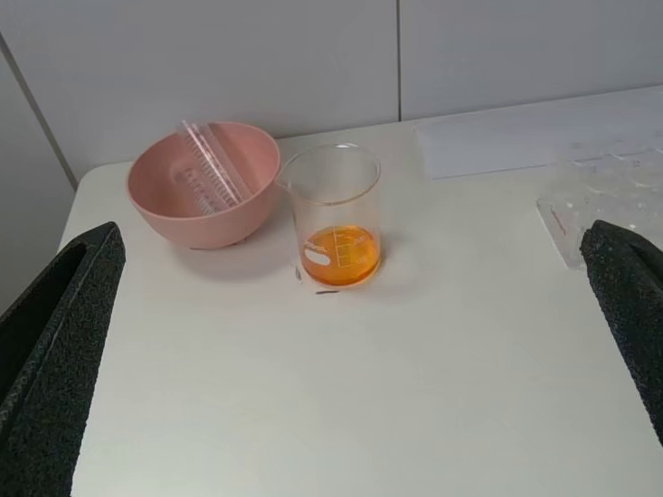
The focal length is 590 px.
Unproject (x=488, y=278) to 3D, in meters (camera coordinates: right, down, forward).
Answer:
(0.139, 0.027, 0.522)

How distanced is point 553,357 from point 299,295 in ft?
0.72

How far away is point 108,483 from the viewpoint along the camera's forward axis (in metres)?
0.42

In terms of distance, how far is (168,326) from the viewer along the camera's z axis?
523mm

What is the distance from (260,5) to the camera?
58.2 cm

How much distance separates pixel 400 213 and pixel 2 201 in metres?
0.52

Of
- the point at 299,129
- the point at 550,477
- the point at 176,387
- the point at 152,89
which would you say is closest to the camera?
the point at 550,477

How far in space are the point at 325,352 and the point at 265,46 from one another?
13.07 inches

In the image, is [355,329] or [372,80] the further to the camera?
[372,80]

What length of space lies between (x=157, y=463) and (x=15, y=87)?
0.43m

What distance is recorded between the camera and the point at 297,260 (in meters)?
0.56

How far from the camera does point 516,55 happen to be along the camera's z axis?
25.57 inches

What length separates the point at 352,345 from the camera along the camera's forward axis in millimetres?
489

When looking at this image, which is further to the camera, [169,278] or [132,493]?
[169,278]

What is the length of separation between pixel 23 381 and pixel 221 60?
1.932 feet

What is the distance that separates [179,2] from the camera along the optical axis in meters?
0.57

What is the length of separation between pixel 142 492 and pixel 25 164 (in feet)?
1.50

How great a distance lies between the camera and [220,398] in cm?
46.7

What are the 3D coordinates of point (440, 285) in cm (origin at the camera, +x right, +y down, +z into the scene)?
(9.7, 3.3, 52.3)

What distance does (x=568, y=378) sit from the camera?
0.45 meters

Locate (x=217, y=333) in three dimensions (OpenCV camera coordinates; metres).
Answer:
(-0.101, 0.076, 0.511)

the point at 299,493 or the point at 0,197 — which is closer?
the point at 299,493

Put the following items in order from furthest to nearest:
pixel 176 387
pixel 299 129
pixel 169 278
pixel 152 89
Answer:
pixel 299 129, pixel 152 89, pixel 169 278, pixel 176 387
